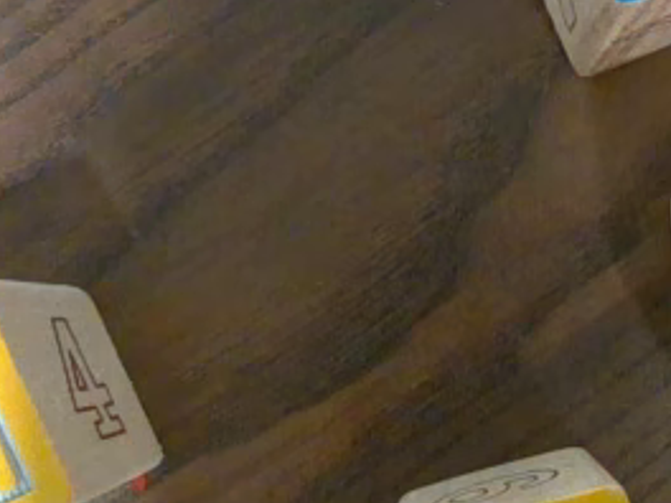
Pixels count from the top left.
the spot at pixel 219,245 depth (from camera) (inches): 5.2
the spot at pixel 128,316 observed depth (inches): 5.2
nearest pick (the spot at pixel 92,6, the spot at pixel 667,34): spot at pixel 667,34
lens-to-spot at pixel 433,392 distance (inches): 4.9
the spot at pixel 16,97 distance from lens (inches): 5.5
